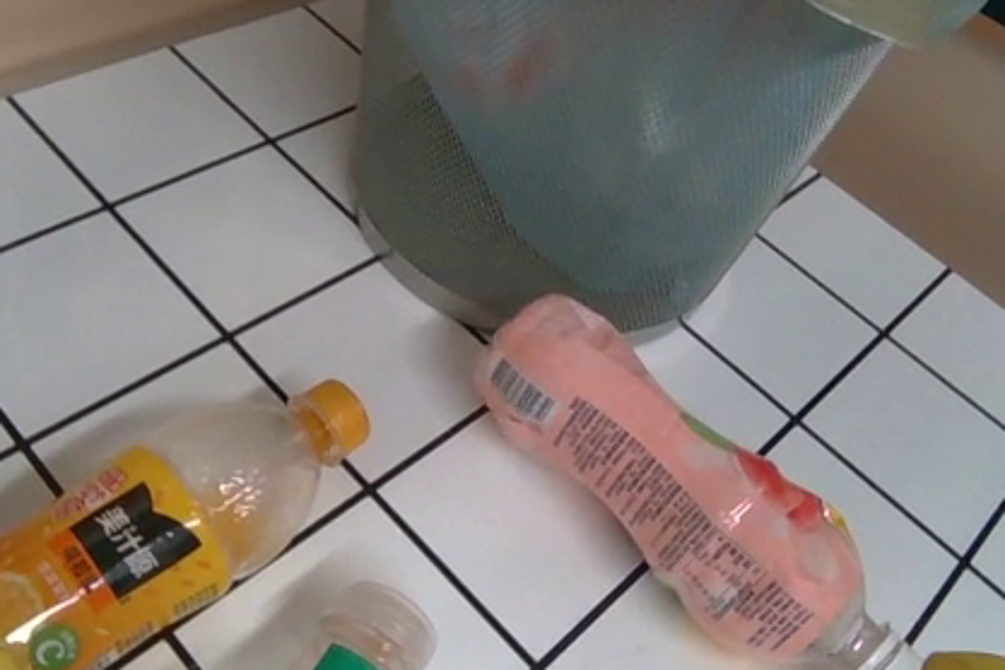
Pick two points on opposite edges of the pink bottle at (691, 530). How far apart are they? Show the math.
Physical span: about 6.0 cm
Endpoints: (653, 569), (761, 459)
Apparent span = sqrt((761 - 653)^2 + (569 - 459)^2) = 154 px
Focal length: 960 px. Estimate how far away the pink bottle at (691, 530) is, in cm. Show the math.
Depth = focal length * physical span / apparent span = 960 * 6.0 / 154 = 37.4 cm
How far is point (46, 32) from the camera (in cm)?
54.4
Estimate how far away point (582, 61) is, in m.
0.346
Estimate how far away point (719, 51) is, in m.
0.327
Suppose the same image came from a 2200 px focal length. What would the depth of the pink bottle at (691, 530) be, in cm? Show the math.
Depth = focal length * physical span / apparent span = 2200 * 6.0 / 154 = 85.7 cm
